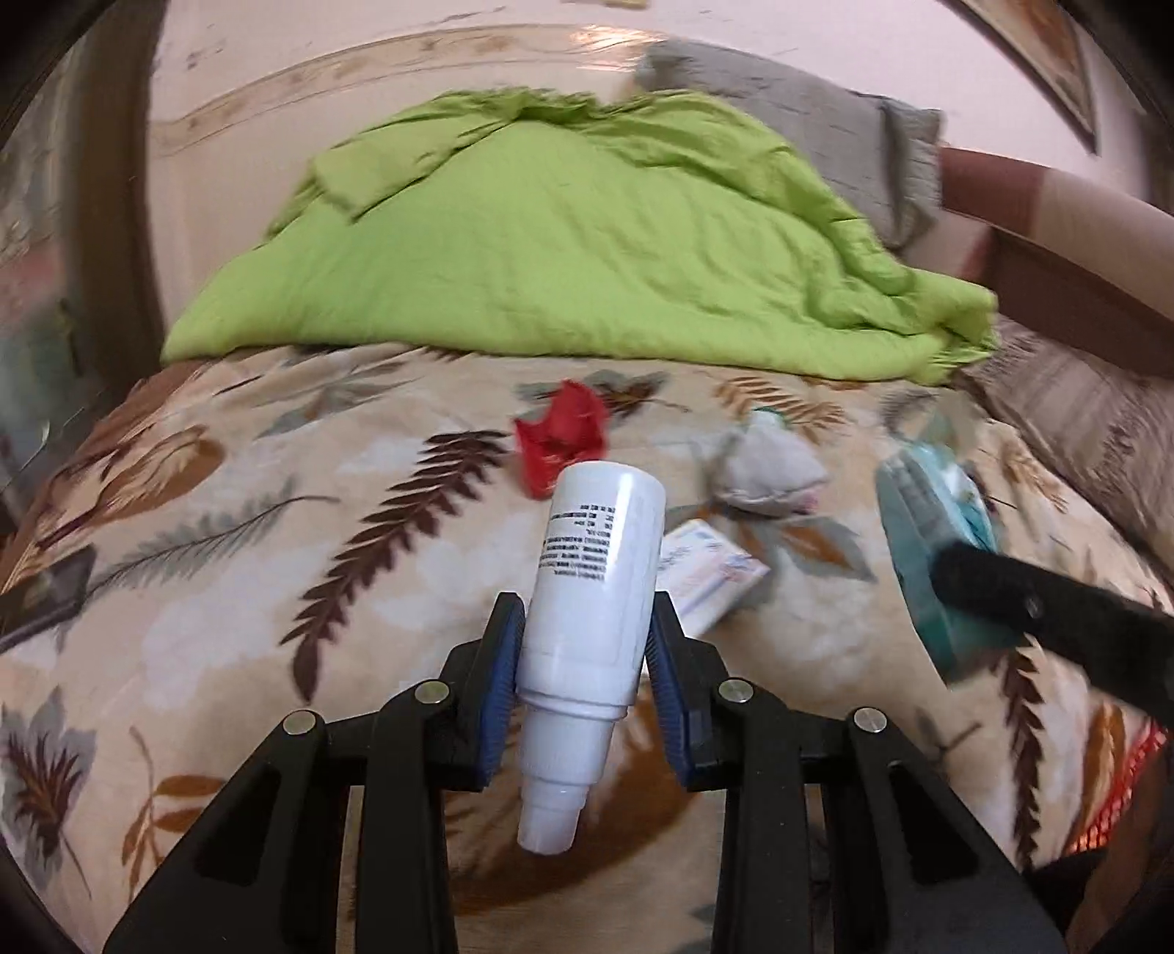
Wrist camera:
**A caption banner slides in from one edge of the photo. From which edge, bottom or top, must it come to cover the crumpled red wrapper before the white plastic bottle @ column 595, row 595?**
Top.

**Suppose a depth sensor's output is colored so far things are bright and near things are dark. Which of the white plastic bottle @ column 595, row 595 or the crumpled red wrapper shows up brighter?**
The crumpled red wrapper.

